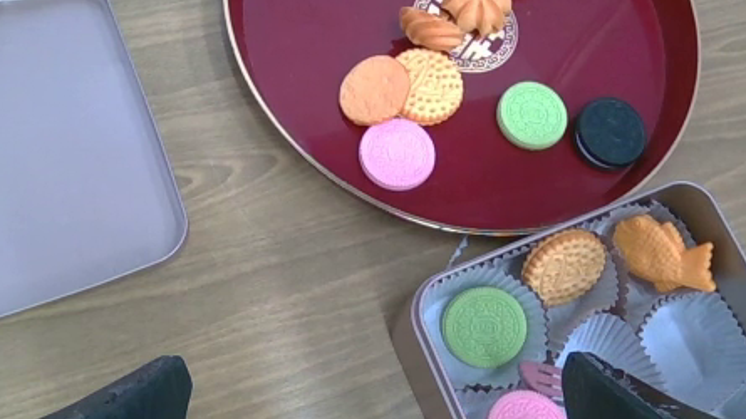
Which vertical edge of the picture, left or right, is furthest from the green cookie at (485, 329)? left
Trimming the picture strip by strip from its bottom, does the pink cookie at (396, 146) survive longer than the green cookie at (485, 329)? yes
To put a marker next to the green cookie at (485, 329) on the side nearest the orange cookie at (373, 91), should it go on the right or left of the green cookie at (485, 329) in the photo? left
